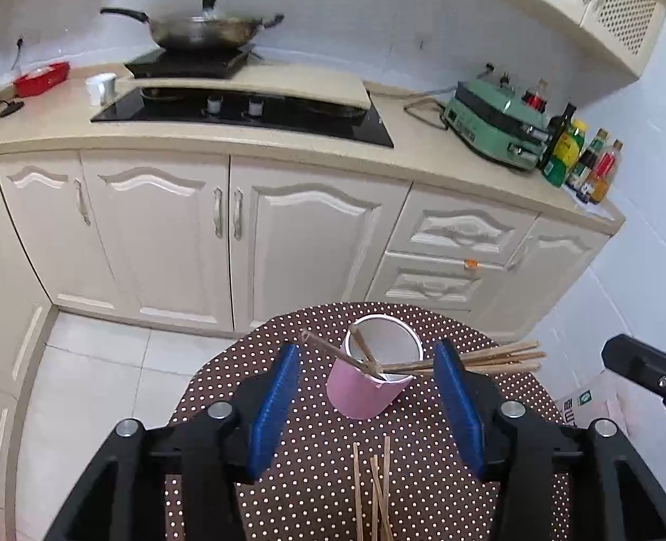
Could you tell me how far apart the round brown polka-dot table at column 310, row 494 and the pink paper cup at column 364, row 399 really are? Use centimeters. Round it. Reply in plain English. Close to 12 cm.
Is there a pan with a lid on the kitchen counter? Yes, a lidded pan is on the counter.
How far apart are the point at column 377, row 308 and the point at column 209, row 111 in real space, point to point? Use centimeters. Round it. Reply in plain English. Estimated: 57 cm.
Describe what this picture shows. A gripper with blue fingers is open over a dark polka-dot surface with a pink cup and thin wooden sticks, in a kitchen with white cabinets and a beige counter.
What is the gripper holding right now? Nothing, its fingers are open
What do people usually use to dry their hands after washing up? A towel
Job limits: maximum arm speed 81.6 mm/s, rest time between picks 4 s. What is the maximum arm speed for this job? The maximum arm speed is 81.6 mm/s.
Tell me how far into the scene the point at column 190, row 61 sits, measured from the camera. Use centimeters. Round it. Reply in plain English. Approximately 61 cm.
